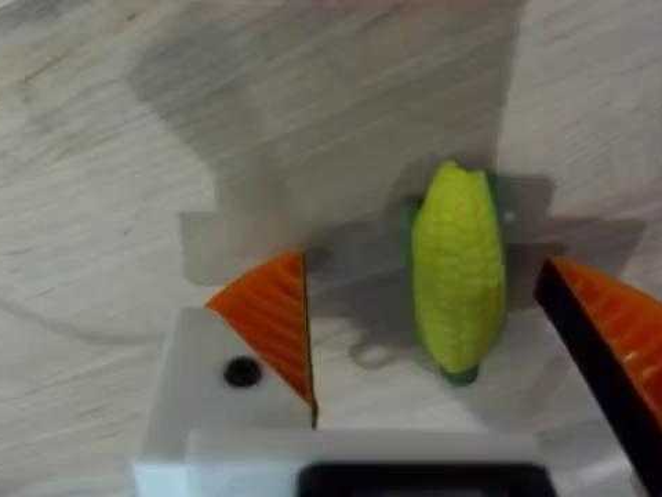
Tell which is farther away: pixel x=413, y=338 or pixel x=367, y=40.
Pixel x=413, y=338.
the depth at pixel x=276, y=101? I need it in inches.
About 6 inches.
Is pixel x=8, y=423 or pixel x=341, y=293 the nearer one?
Pixel x=341, y=293.
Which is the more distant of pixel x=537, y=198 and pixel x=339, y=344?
Pixel x=339, y=344.
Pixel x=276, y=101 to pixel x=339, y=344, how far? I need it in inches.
About 4 inches.
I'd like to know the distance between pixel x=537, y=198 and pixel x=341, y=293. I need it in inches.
About 3 inches.
